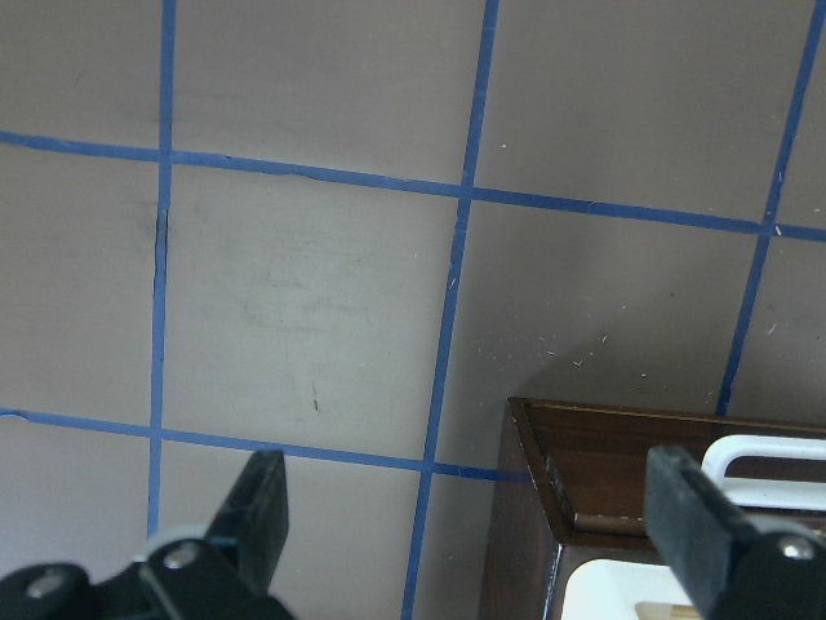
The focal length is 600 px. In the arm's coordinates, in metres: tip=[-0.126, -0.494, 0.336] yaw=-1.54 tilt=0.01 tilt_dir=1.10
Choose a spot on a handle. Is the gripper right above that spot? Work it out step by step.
Handle: at (762, 494)
Where the gripper would land: (449, 271)
Gap right in the picture: about 0.178 m
Gap up in the picture: about -0.109 m
Picture right, in the arm's axes = (cos(yaw), sin(yaw)) = (cos(-1.54), sin(-1.54)) = (0.031, -1.000)
Picture up, in the arm's axes = (-sin(yaw), cos(yaw)) = (1.000, 0.031)
Move = gap right * picture right + gap up * picture up = 0.178 * (0.031, -1.000) + (-0.109) * (1.000, 0.031) = (-0.103, -0.181) m
Goal = tip + move = (-0.126, -0.494) + (-0.103, -0.181) = (-0.229, -0.675) m
Distance to move = sqrt((-0.103)^2 + (-0.181)^2) = 0.208 m
Lined up (within 0.02 m)? 0.208 >= 0.02, so no
